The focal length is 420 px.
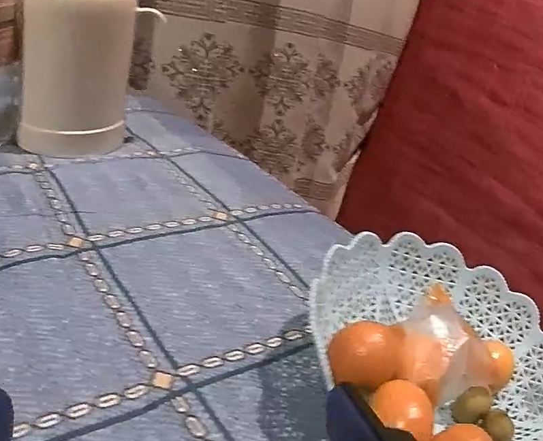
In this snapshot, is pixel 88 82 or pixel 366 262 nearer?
pixel 366 262

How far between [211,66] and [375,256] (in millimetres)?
482

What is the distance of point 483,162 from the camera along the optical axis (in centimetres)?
93.5

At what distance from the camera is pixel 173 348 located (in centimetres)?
22.3

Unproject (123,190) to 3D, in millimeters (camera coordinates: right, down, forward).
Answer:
(-127, -27, 346)

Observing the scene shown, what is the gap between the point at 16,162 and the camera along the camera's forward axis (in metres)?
0.347

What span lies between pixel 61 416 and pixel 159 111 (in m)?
0.477

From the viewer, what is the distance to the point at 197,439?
0.176 metres

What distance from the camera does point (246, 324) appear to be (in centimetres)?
25.8

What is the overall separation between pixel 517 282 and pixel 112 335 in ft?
3.077

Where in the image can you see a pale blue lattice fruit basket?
[535,367]

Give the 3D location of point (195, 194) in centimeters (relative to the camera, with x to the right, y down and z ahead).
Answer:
(-6.8, -2.4, 37.7)

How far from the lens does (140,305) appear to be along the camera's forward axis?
24.3 cm

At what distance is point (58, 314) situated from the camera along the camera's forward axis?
21.5 cm

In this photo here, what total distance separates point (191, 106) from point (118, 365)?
560mm

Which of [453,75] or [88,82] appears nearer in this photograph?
[88,82]

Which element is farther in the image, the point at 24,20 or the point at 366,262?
the point at 24,20

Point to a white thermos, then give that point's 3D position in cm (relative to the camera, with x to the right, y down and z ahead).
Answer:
(75, 41), at (-17.2, -17.5, 33.7)

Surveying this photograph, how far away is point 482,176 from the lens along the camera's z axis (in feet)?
3.072
